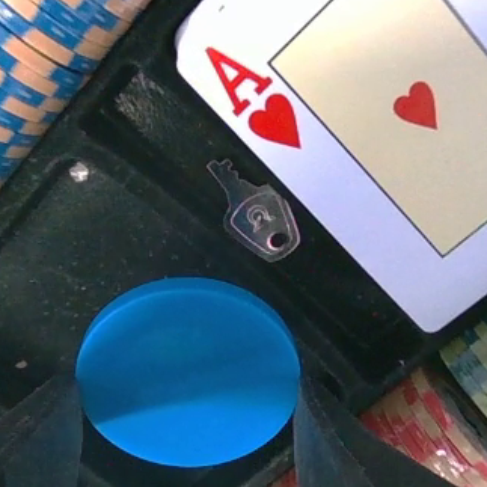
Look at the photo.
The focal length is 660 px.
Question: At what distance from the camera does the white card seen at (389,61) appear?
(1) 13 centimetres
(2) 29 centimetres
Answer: 1

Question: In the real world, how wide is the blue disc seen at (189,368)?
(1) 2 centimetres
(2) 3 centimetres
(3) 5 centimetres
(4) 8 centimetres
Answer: 3

